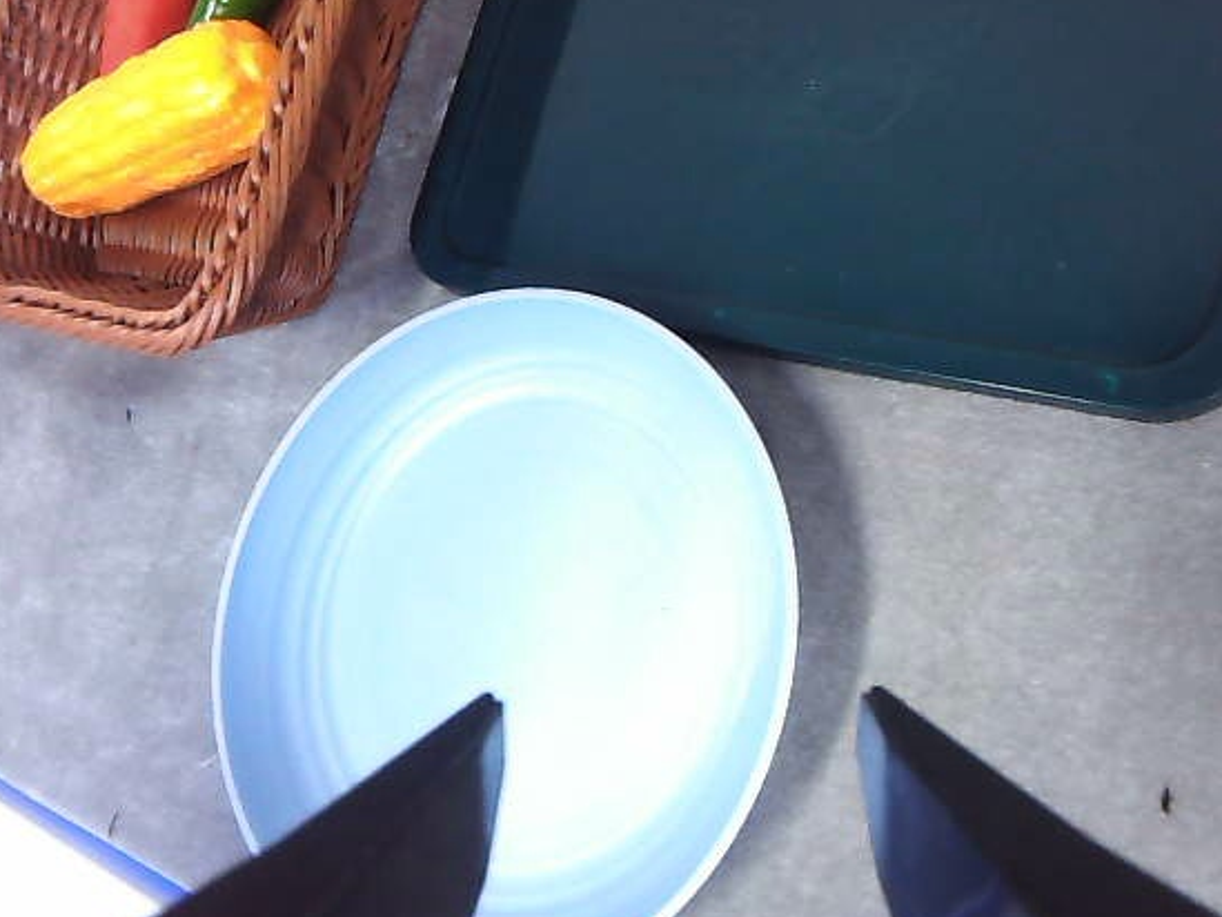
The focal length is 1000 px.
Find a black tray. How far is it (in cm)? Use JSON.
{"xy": [1009, 172], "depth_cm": 26.8}
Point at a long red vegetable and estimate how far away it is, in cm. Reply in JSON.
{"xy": [150, 16], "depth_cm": 38.8}
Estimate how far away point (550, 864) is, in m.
0.29
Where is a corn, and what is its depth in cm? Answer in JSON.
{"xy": [179, 112], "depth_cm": 35.4}
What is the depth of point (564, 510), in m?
0.31
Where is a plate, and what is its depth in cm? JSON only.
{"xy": [524, 506], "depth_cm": 31.9}
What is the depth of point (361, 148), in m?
0.36
